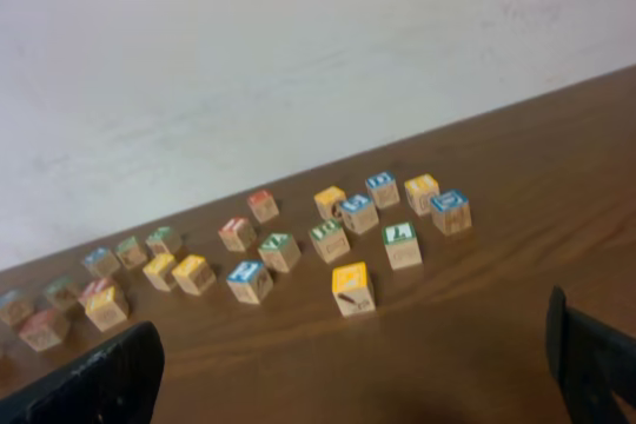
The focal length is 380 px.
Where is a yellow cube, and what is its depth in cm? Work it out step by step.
Position in the image: (423, 189)
Endpoints: (409, 200), (439, 189)
Size in pixels = √((439 − 409)² + (200 − 189)²) = 32 px
Real size ≈ 3.5 cm
Depth = focal length × real size / size in pixels = 380 × 3.5 / 32 = 41.6 cm
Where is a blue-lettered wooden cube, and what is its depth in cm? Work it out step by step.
Position in the image: (381, 183)
Endpoints: (377, 174), (389, 205)
Size in pixels = √((389 − 377)² + (205 − 174)²) = 33 px
Real size ≈ 4.0 cm
Depth = focal length × real size / size in pixels = 380 × 4.0 / 33 = 46.1 cm
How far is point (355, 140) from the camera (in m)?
0.62
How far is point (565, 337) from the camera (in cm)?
8.8
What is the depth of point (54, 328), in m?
0.42
